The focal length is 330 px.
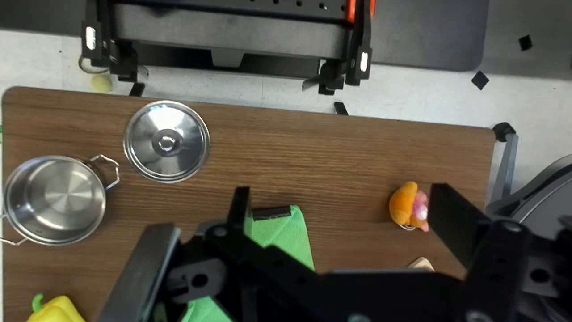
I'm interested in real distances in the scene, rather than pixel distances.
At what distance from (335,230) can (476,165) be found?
0.23 metres

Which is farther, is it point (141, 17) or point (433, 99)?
point (433, 99)

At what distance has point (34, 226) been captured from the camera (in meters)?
0.36

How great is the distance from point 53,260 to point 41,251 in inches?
0.68

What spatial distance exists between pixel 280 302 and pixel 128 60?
39.1 cm

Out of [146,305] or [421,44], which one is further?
[421,44]

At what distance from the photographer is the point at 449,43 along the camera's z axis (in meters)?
0.42

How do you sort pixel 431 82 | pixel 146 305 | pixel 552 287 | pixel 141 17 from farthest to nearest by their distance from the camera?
pixel 431 82
pixel 141 17
pixel 552 287
pixel 146 305

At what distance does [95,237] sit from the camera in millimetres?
388

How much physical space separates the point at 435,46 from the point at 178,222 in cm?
39.3

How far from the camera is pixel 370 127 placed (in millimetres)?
446

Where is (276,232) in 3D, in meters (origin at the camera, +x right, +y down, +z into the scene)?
(-0.014, 0.090, 0.420)

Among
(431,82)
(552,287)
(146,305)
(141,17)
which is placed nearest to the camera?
(146,305)

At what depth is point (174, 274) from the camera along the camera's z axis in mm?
97

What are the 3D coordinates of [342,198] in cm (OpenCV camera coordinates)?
(7.4, 5.0, 44.9)

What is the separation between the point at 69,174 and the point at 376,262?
1.336ft

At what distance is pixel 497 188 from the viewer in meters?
1.13

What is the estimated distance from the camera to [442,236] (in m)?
0.15

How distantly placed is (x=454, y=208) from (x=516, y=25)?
1.46 meters

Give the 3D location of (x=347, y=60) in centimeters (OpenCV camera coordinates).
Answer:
(6.9, -11.8, 38.0)

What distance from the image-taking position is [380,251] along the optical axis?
47.0 cm

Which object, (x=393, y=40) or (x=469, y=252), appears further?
(x=393, y=40)

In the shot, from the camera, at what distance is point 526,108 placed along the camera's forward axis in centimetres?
129.3
